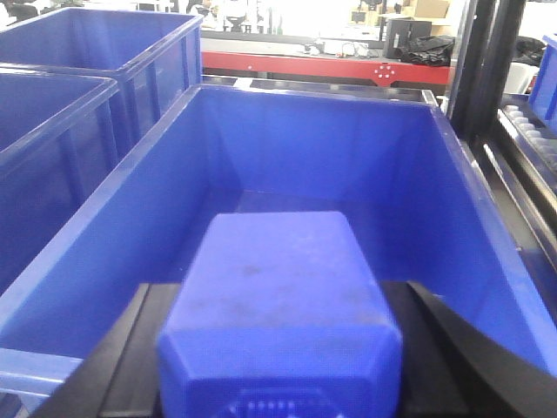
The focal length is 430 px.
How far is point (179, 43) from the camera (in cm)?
89.4
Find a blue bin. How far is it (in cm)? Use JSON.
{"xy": [148, 50], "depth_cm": 76.8}
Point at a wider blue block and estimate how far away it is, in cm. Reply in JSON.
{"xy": [281, 330], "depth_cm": 6.9}
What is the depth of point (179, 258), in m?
0.555
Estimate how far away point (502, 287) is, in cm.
33.0
